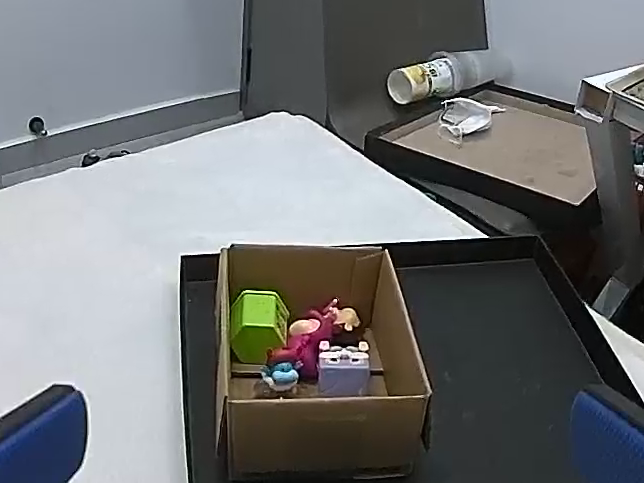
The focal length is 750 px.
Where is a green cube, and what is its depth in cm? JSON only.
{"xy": [258, 325], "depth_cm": 64.9}
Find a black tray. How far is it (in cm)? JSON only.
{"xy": [499, 347], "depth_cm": 73.6}
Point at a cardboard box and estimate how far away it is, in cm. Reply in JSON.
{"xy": [321, 417], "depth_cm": 53.0}
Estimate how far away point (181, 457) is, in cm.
59.1
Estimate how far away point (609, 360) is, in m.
0.697
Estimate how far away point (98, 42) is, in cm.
188.3
